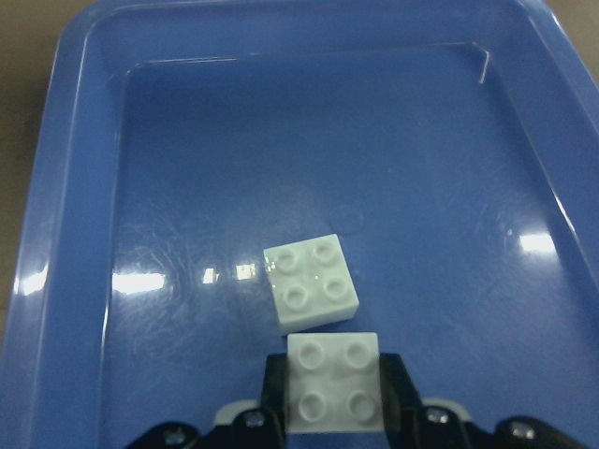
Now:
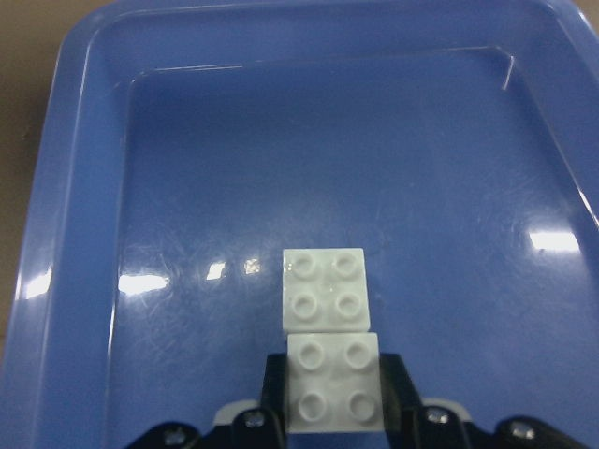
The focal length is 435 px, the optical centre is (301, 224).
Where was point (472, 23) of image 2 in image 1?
[450, 21]
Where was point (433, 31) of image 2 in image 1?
[413, 27]
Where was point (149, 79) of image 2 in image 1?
[143, 70]
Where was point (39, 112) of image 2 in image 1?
[39, 101]
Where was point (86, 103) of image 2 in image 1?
[84, 91]
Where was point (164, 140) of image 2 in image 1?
[157, 128]
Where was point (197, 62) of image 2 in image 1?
[190, 55]
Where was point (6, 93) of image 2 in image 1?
[6, 83]
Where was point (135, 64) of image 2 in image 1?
[130, 56]
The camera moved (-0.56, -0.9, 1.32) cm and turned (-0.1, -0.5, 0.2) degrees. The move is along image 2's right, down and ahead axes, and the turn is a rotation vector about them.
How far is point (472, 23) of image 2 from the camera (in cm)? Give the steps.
Match in image 1: (450, 21)
Lens distortion: small
With the camera's turn undone = (450, 21) rotated by (0.1, 0.5, -0.2) degrees = (454, 19)
Shift in x = 454 − 472 = -18 px
Pixels from centre = 454 − 301 = 153 px
Depth = (focal length × move right − pixels from centre × move ahead) / shift = (435 × (-0.56) − 153 × 1.32) / (-18) = (-243.6 − 201.96) / (-18) = -445.56 / (-18) = 24.8 cm
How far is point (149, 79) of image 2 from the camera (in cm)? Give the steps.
Match in image 1: (143, 70)
Lens distortion: small
With the camera's turn undone = (143, 70) rotated by (0.1, 0.5, -0.2) degrees = (147, 70)
Shift in y = 70 − 79 = -9 px, too small to triangulate
Estimated depth ≈ 23.9 cm
